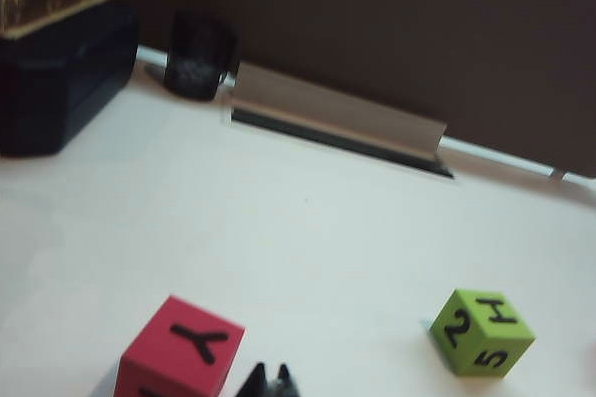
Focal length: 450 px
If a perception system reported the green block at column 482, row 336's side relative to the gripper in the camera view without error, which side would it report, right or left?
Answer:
Right
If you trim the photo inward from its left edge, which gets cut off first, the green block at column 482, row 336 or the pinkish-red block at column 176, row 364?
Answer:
The pinkish-red block
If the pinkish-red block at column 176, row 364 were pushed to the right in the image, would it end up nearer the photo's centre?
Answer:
Yes
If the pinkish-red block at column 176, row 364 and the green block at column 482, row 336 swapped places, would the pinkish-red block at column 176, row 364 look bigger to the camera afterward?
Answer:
No
